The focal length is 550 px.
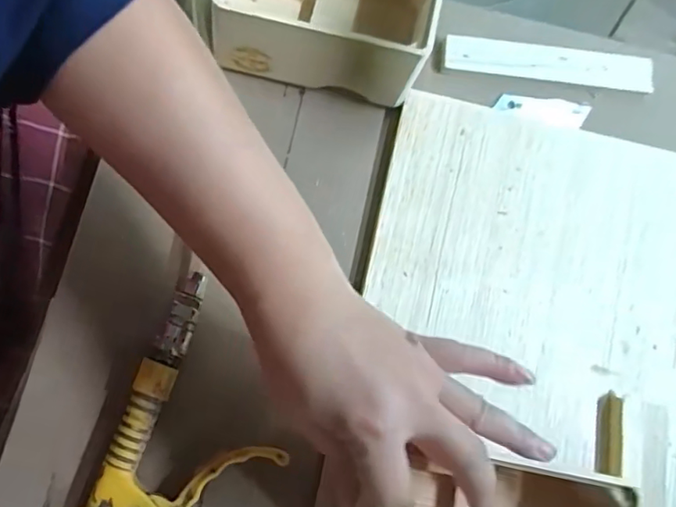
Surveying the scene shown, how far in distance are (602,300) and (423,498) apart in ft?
0.528

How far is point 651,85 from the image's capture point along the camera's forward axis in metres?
0.414

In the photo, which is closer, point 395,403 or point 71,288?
point 395,403

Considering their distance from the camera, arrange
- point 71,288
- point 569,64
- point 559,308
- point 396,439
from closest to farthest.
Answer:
point 396,439 → point 71,288 → point 559,308 → point 569,64

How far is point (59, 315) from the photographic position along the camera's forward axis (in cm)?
30.4

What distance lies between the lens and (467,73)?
39.4 cm

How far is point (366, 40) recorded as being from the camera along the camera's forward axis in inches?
12.82

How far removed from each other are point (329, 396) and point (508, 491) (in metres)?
0.130

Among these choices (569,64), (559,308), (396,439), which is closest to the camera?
(396,439)

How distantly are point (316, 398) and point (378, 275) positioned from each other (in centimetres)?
12.4

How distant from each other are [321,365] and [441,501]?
12.4 cm

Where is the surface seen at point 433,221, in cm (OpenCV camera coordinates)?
(5.5, -1.8, 35.5)

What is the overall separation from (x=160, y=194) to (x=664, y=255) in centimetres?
30.3

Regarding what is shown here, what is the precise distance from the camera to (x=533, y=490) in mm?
295

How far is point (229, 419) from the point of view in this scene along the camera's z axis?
0.304 meters

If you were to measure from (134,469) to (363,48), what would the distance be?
0.267 meters

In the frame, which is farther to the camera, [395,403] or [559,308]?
[559,308]

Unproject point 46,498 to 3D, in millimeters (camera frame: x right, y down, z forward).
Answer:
(-162, 136, 270)

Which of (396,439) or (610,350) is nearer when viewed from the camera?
(396,439)

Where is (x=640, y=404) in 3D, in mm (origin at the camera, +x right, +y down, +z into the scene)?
(167, 87, 337)

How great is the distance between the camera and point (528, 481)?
29.5cm

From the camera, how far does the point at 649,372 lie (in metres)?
0.352

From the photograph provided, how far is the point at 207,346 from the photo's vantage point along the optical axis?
312 mm
